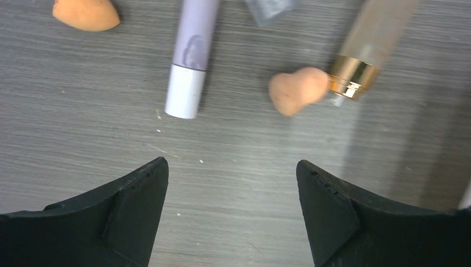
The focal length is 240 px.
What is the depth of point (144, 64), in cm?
23.6
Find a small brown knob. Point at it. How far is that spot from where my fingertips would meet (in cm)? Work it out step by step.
Where the fingertips would meet: pixel (231, 164), depth ≈ 14.9 cm
Small brown knob: pixel (298, 89), depth ≈ 20.6 cm
Forward = object depth − fingertip depth = 20.6 − 14.9 = 5.7 cm
Right of the fingertips ≈ 5.7 cm
Down from the fingertips ≈ -5.7 cm
Total distance = √(forward² + right² + down²) = √(5.7² + 5.7² + (-5.7)²) = 9.9 cm
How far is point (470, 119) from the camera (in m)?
0.24
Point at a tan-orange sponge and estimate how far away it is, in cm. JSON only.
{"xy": [89, 15], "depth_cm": 19.7}
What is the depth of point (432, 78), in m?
0.23
